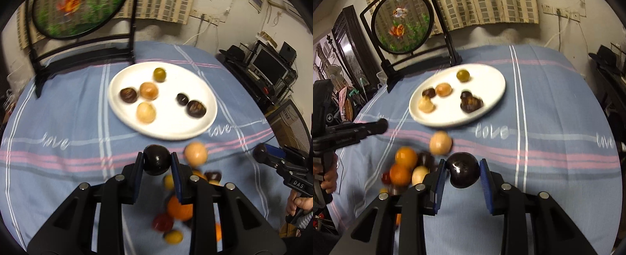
Prompt: Which is further into the scene, the tan fruit seen at (x=440, y=142) or pixel (x=416, y=34)?
Response: Between the tan fruit seen at (x=440, y=142) and pixel (x=416, y=34), the greater distance from the camera belongs to pixel (x=416, y=34).

Prompt: Which object has the greater depth, the striped tablecloth seen at (x=559, y=110) or the plate seen at (x=494, y=77)?
Response: Comparing the plate seen at (x=494, y=77) and the striped tablecloth seen at (x=559, y=110), the more distant object is the plate.

Prompt: What's the z-distance of the dark glossy fruit seen at (x=463, y=170) from the camera?
Response: The dark glossy fruit seen at (x=463, y=170) sits 114 millimeters from the camera.

Prompt: Is pixel (x=368, y=87) set back farther from the camera than pixel (x=537, y=59)?
Response: Yes

Prompt: Which is nearer in depth, pixel (x=549, y=126) or pixel (x=538, y=61)?
Response: In the comparison between pixel (x=549, y=126) and pixel (x=538, y=61), the closer to the camera is pixel (x=549, y=126).

Prompt: camera to pixel (x=537, y=83) distance pls
Response: From the lens, pixel (x=537, y=83) is about 279 millimeters away.

Prompt: What is the distance between the camera and pixel (x=564, y=73)?
Response: Pixel (x=564, y=73) lies at roughly 281 millimeters from the camera.

